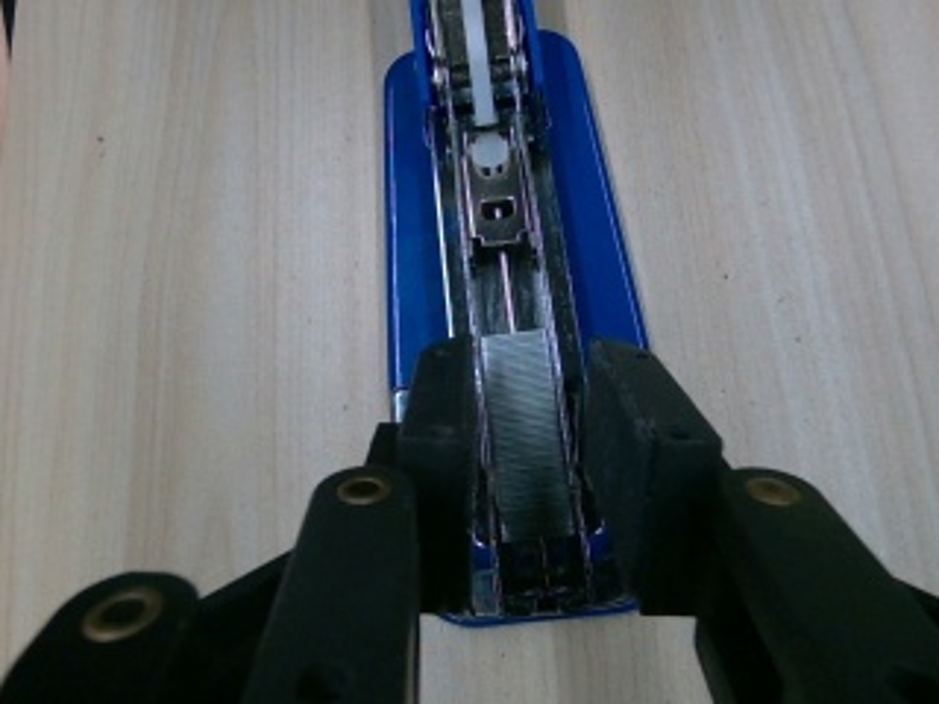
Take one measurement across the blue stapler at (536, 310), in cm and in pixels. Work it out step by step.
Physical size ≈ 5.4 cm
Endpoints: (387, 313), (637, 308)
Size in the image = √((637 − 387)² + (313 − 308)²) = 250 px
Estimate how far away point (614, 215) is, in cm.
14.2
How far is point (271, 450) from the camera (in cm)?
14.8
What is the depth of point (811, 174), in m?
0.15
